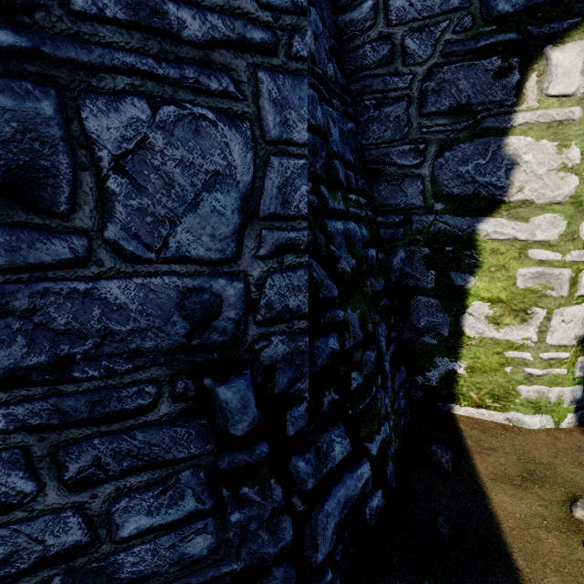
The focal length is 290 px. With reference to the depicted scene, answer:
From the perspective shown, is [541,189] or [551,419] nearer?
[541,189]

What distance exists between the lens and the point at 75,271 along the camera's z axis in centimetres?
140

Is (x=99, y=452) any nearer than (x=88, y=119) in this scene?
No

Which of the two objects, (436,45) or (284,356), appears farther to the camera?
(436,45)

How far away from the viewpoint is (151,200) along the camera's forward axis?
1461mm

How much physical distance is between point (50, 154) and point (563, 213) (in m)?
4.49

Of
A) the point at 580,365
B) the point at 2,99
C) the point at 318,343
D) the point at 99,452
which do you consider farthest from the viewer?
the point at 580,365

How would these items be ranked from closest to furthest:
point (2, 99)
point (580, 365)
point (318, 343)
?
1. point (2, 99)
2. point (318, 343)
3. point (580, 365)

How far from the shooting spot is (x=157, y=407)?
1.69 metres

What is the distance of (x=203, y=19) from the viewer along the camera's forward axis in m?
1.39

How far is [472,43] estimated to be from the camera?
3.21 metres

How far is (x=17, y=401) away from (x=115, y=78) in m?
1.60

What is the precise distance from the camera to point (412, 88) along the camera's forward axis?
3.50 meters

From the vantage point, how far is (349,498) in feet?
7.40

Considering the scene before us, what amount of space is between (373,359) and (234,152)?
2.21 meters

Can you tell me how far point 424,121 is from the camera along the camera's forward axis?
3.53 meters

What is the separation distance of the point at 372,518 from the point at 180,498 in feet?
5.75

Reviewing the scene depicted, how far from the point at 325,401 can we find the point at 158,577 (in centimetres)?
156

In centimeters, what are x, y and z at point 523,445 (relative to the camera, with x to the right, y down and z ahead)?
(279, 185, 352)

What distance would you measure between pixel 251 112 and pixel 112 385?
64.5 inches

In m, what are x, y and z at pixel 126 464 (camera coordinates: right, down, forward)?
(-0.96, 0.99, 1.69)

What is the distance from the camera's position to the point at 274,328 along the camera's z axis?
186cm

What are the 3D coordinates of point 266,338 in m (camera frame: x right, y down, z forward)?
(-0.16, 0.29, 1.86)
